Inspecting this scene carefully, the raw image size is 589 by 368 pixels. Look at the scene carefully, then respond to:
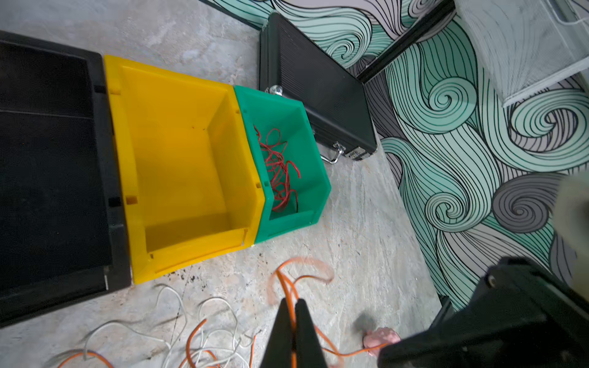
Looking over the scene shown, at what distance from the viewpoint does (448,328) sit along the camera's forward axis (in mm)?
107

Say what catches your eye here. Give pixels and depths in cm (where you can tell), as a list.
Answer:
- orange cable (286, 279)
- green bin (287, 226): 28.6 cm
- empty yellow bin (191, 251): 20.2 cm
- black bin (108, 143): 15.6 cm

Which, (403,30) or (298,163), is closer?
(298,163)

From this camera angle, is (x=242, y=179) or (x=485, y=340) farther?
(x=242, y=179)

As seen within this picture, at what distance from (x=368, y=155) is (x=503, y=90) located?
0.307 m

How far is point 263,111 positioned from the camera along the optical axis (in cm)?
30.3

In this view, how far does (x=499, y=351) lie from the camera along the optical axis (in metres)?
0.105

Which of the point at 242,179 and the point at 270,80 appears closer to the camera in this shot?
the point at 242,179

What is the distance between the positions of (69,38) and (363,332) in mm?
561

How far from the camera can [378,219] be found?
514 millimetres

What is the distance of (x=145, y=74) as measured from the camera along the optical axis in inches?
7.63

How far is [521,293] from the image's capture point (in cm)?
11.0

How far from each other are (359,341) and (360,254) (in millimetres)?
142

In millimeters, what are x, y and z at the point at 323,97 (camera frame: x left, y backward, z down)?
(-65, -408, -169)

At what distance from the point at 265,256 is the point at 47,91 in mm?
268

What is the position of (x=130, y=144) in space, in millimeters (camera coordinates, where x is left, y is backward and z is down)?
(128, -165, -33)

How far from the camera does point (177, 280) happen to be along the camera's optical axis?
0.726 feet

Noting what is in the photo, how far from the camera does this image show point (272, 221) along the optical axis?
0.866ft
